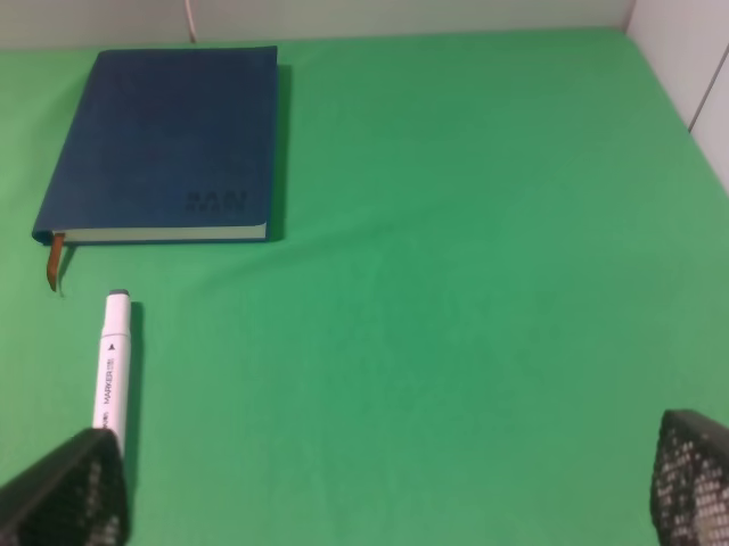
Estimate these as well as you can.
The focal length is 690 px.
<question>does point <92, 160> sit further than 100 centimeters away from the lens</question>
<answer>No</answer>
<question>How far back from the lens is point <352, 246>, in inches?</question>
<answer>19.1 inches</answer>
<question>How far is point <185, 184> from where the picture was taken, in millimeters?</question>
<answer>497 millimeters</answer>
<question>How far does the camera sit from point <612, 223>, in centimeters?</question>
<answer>50.4 centimeters</answer>
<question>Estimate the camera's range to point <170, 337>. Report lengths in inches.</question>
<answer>17.1 inches</answer>
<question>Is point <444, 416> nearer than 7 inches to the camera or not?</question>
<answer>No</answer>
